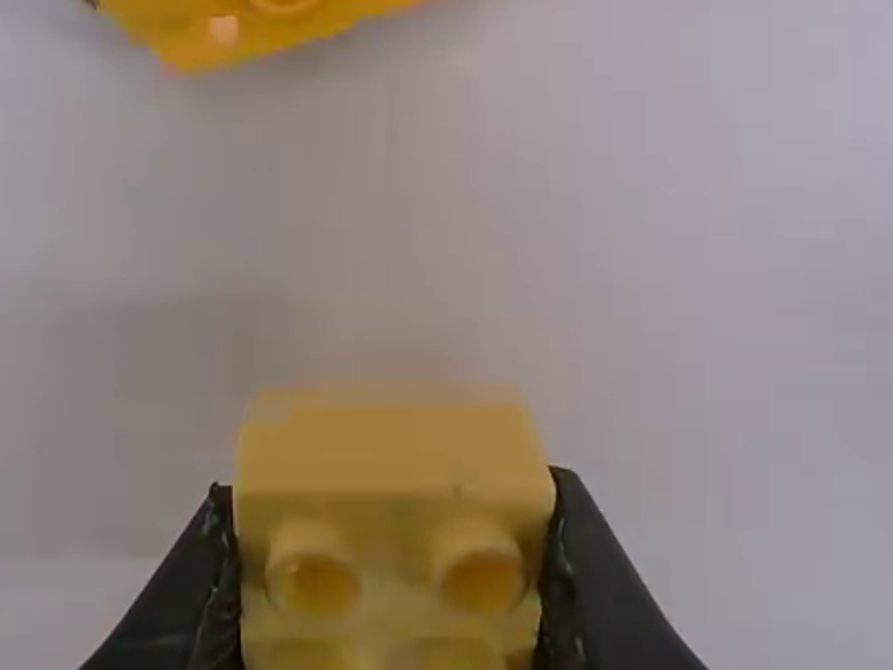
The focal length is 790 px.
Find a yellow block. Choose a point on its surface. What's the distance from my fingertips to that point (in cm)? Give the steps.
Where the fingertips would meet: at (342, 530), depth ≈ 9.5 cm
Yellow block: at (394, 508), depth ≈ 7.7 cm
Ahead = object depth - fingertip depth = 7.7 - 9.5 = -1.8 cm
Right of the fingertips ≈ 0.5 cm
Down from the fingertips ≈ -0.9 cm
Straight-line distance = sqrt(ahead^2 + right^2 + down^2) = sqrt((-1.8)^2 + 0.5^2 + (-0.9)^2) = 2.1 cm
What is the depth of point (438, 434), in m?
0.087
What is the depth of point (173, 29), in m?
0.086
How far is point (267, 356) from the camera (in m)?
0.123
